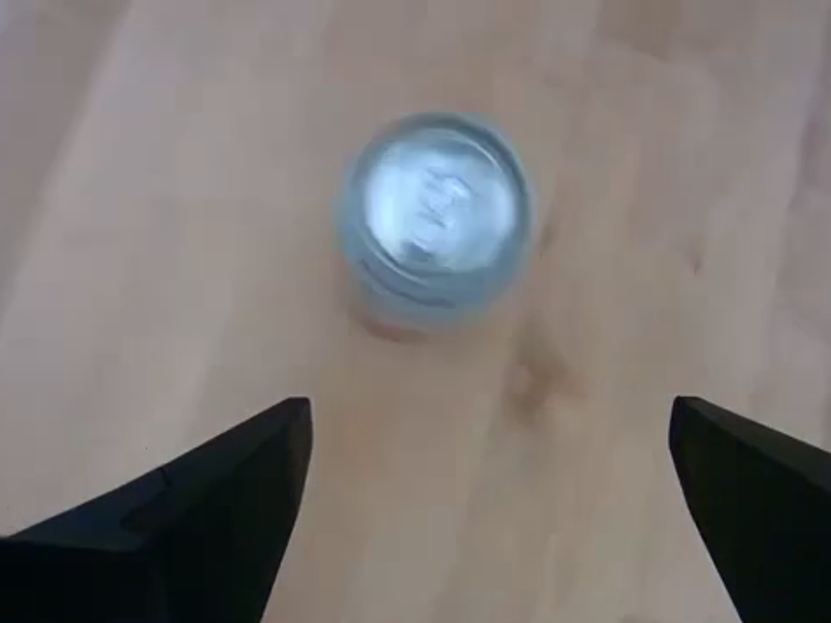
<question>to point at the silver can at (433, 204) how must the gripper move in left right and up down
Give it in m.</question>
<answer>0.010 to the left and 0.030 up</answer>
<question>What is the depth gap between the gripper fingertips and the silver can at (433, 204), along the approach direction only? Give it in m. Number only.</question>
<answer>0.076</answer>
